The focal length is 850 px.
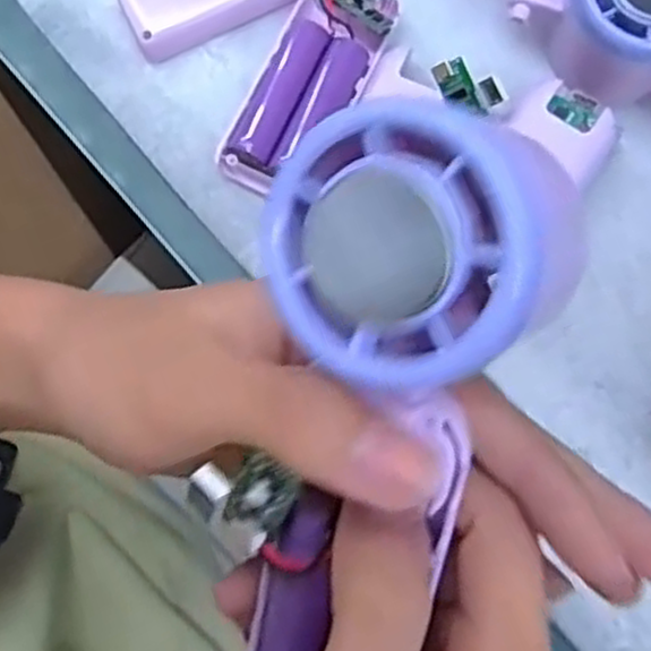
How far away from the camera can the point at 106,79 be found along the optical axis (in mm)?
367

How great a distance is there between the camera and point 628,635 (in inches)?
12.93

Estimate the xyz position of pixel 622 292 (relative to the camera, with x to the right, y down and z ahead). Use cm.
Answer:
(11.9, -1.5, 34.8)

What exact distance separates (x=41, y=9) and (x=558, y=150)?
0.242m

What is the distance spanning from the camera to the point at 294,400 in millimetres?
178

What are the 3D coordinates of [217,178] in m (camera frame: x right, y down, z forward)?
(-0.047, -0.064, 0.358)

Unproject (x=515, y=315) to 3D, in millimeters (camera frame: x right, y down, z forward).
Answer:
(34, -3, 157)

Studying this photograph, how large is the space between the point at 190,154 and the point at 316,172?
20.4 centimetres

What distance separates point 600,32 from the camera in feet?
1.042

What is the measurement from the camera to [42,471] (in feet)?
1.370

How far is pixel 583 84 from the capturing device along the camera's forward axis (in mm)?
351

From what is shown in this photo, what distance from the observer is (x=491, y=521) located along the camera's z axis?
203 mm

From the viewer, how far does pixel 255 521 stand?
0.211 meters

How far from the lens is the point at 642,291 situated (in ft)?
1.140
